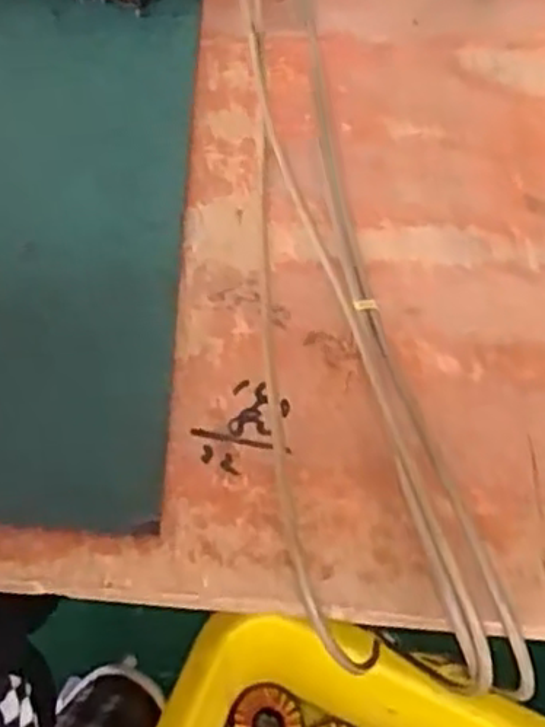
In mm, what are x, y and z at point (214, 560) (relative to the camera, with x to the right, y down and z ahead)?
(-17, 54, 247)

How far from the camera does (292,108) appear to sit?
325mm

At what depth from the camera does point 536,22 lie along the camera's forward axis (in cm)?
34.8

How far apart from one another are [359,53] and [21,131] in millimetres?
143

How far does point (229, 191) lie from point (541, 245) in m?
0.111

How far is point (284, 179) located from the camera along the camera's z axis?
30.6 centimetres

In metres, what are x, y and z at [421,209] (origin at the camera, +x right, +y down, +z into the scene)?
(0.053, -0.057, 0.303)

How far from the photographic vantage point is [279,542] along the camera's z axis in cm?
24.9

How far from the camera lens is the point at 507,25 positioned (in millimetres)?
346

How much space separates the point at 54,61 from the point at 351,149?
0.130 meters

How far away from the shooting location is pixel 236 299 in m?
0.284

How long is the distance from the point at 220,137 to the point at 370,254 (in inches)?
2.99

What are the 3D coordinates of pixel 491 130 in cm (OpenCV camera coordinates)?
(8.4, -9.0, 32.0)

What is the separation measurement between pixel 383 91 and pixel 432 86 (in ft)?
0.062

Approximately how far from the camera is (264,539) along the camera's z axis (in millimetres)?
249

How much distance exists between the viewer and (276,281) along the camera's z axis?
28.8 centimetres

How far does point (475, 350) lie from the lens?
278 millimetres

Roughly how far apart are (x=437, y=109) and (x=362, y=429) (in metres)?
0.138
